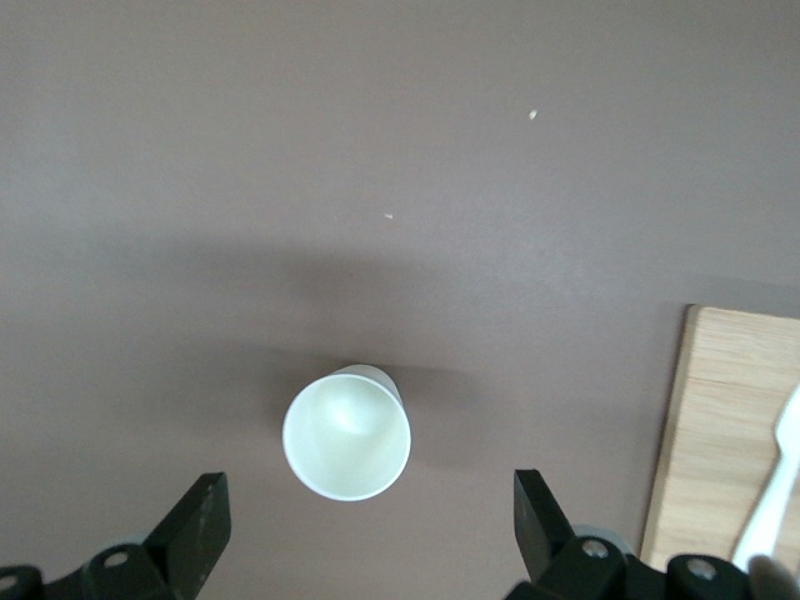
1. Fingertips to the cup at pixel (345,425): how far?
20.1 cm
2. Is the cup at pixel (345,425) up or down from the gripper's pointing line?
down
